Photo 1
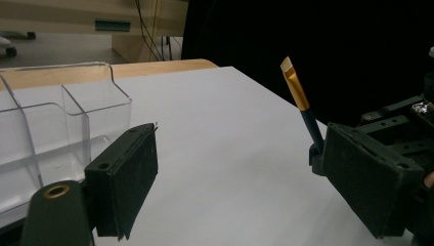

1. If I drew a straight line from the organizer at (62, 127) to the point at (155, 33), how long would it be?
About 158.9 centimetres
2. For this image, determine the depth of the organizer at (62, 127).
About 17.8 centimetres
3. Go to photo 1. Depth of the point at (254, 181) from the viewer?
About 29.6 centimetres
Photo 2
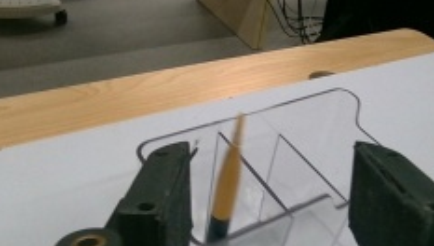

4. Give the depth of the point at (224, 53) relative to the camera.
About 171.4 centimetres
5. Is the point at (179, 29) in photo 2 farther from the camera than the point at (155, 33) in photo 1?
Yes
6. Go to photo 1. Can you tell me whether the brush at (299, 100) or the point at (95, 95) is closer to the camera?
The brush at (299, 100)
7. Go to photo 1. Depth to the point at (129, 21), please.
About 141.3 centimetres
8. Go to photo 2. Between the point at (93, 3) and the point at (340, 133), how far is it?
About 191.6 centimetres
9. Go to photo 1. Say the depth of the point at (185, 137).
About 33.2 centimetres
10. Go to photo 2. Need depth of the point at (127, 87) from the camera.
About 42.3 centimetres
